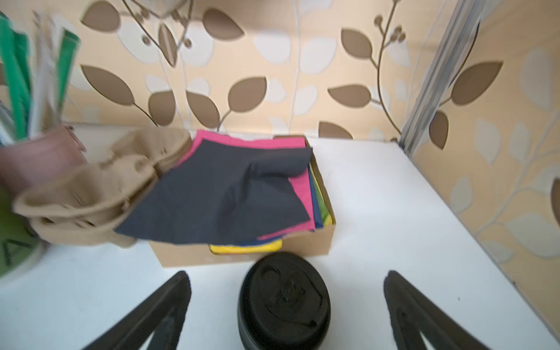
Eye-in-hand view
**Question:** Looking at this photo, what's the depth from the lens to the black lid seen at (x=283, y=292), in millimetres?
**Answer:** 179

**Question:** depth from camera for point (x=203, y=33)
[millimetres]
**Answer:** 414

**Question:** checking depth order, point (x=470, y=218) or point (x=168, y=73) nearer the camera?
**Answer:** point (x=470, y=218)

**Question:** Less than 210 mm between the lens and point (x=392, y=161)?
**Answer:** no

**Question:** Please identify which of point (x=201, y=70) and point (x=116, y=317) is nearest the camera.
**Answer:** point (x=116, y=317)

